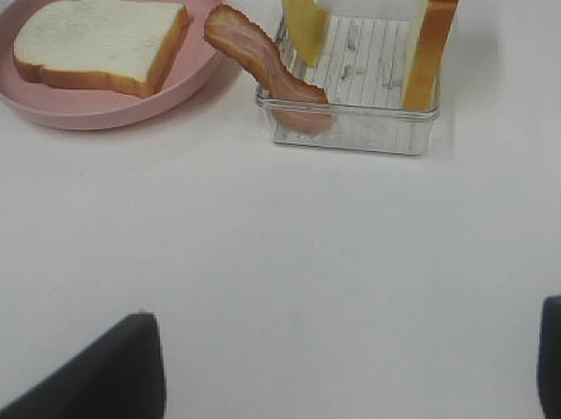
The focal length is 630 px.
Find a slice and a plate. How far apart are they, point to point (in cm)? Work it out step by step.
Slice: at (93, 43), depth ≈ 52.5 cm
Plate: at (71, 110), depth ≈ 50.8 cm
Difference across the image ≈ 5.8 cm
Depth difference = 52.5 − 50.8 = 1.7 cm
Total distance = √(difference across the image² + depth difference²) = √(5.8² + 1.7²) = 6.0 cm
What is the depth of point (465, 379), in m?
0.364
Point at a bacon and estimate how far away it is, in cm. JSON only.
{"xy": [231, 32], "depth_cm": 44.7}
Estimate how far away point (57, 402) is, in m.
0.085
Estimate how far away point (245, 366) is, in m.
0.372
